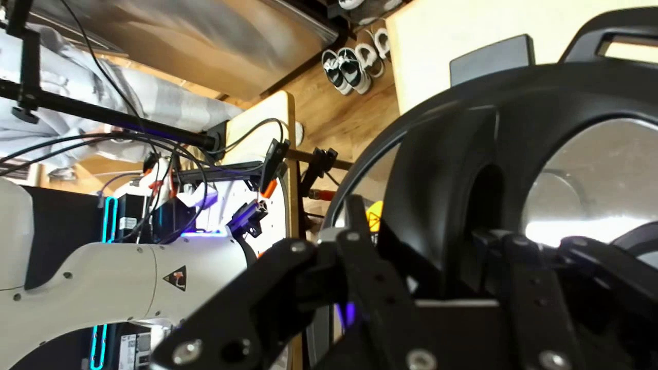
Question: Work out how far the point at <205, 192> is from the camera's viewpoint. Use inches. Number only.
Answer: 29.2

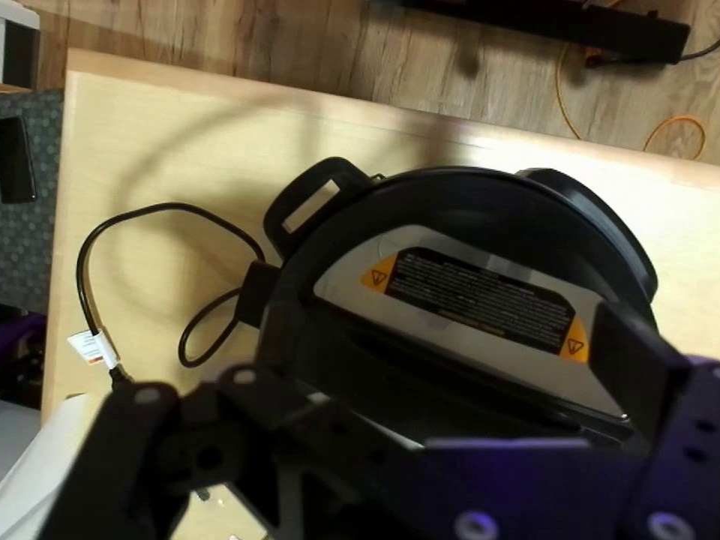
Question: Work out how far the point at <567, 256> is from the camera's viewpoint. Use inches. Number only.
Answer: 12.9

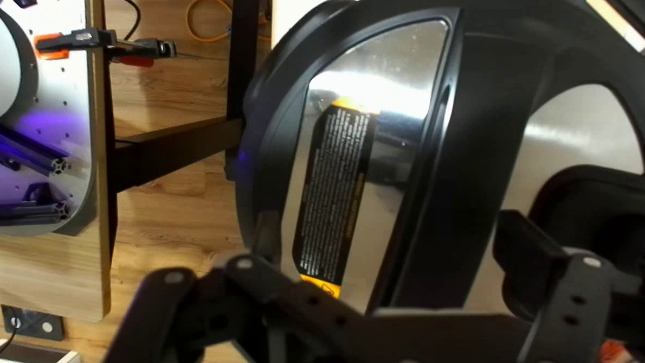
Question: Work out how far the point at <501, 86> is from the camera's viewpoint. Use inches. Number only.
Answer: 7.0

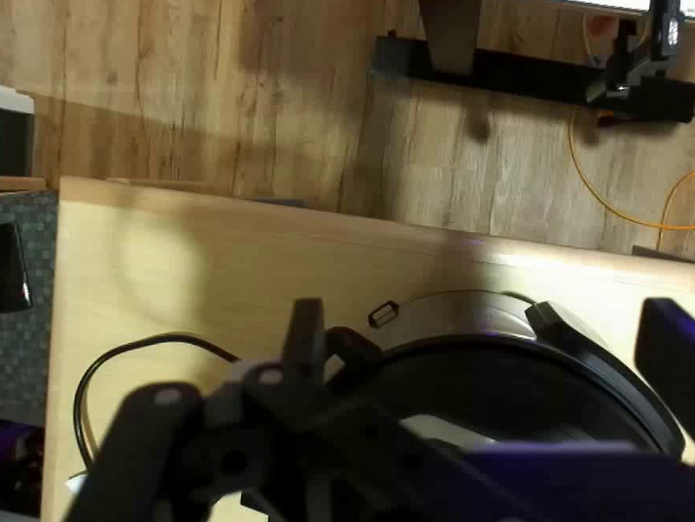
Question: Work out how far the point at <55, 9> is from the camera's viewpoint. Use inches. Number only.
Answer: 61.4

